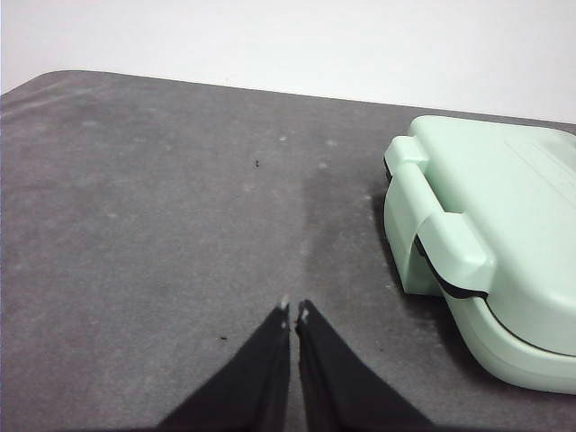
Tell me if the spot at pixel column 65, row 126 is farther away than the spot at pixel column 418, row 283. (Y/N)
Y.
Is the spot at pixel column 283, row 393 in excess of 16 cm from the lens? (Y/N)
N.
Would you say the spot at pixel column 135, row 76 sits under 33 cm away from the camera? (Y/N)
N.
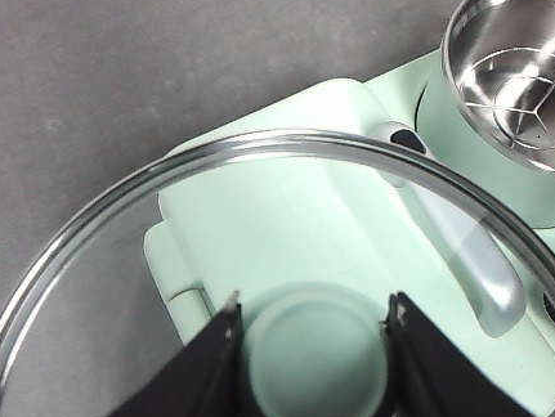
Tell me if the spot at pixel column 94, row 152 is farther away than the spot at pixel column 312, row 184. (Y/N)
Y.
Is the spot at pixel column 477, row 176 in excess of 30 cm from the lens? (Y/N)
Y.
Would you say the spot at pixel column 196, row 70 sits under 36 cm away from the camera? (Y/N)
N.
